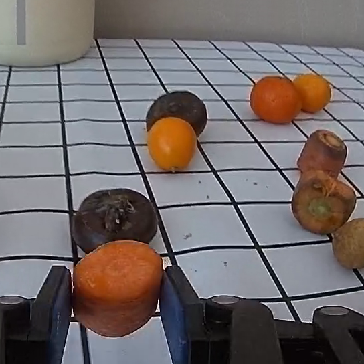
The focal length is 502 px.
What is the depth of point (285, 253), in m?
0.249
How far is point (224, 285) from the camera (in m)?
0.227
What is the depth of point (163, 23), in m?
0.620
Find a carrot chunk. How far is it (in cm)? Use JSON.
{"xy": [118, 285], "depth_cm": 13.0}
